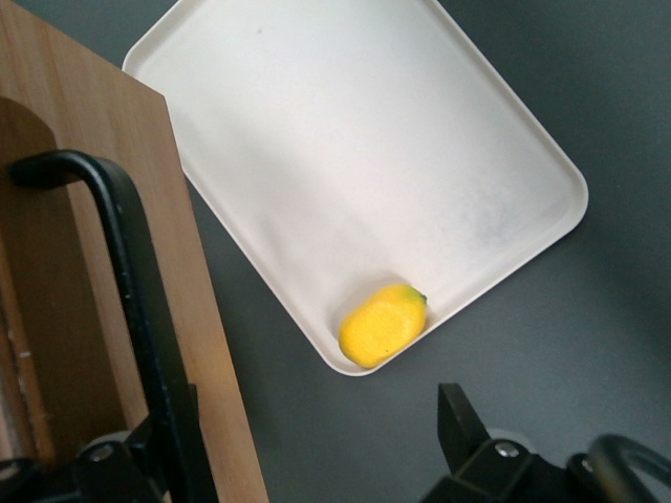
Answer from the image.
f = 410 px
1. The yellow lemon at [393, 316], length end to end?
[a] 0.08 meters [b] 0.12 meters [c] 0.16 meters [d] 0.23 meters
a
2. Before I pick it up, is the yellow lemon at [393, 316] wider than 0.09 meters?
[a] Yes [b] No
b
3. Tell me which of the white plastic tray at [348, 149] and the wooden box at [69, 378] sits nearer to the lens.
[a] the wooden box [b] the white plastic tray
a
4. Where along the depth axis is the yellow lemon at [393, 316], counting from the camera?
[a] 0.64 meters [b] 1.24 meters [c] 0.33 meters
c
